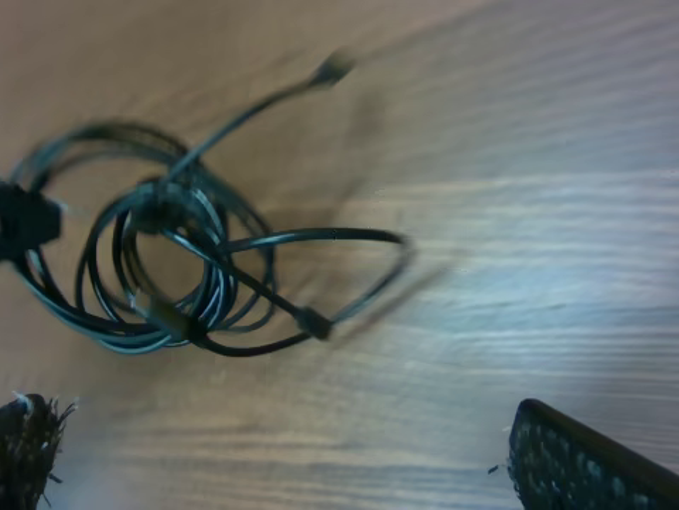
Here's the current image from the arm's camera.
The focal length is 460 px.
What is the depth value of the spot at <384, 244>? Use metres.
0.308 m
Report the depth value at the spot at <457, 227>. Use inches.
11.4 in
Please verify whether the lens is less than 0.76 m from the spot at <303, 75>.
Yes
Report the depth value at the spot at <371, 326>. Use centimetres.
30.2 cm
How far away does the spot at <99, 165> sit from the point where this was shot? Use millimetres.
444 mm
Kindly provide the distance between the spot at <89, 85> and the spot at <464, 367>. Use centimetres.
47.0 cm
